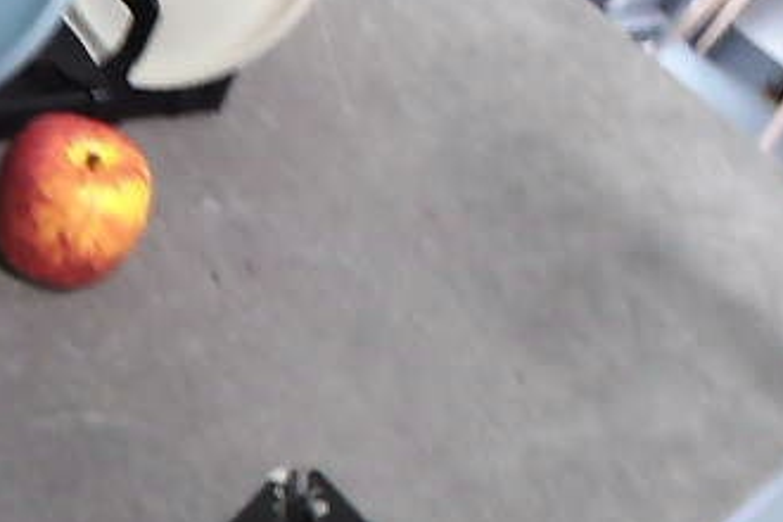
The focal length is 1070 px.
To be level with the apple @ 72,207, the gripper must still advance 33.1 cm.
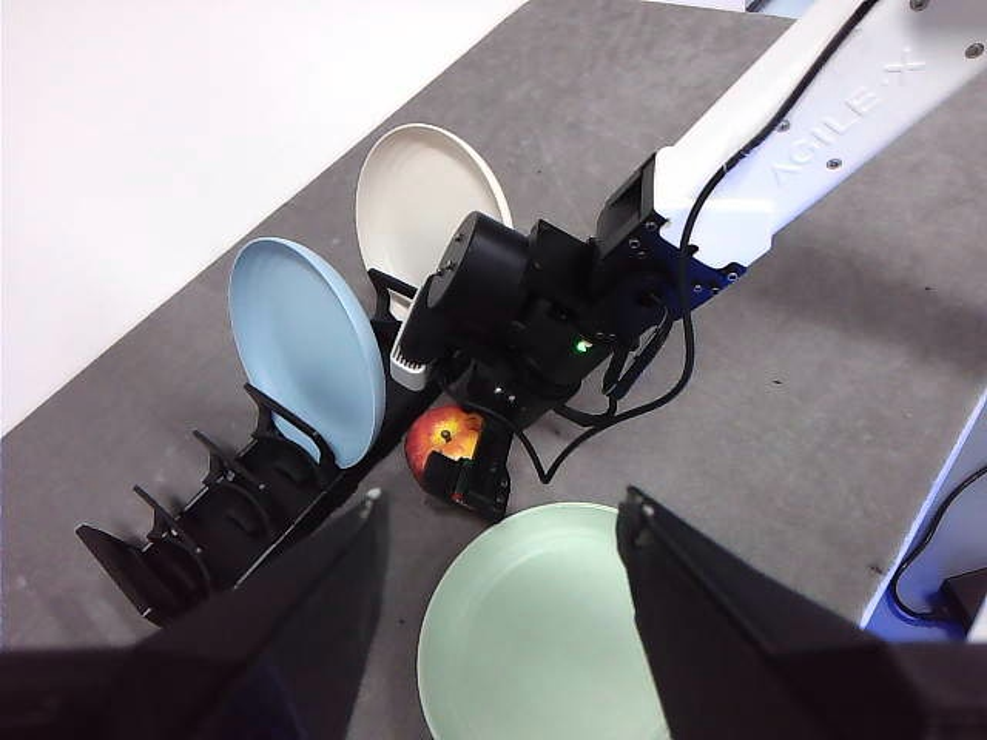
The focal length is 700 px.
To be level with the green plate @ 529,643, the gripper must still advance 27.6 cm.
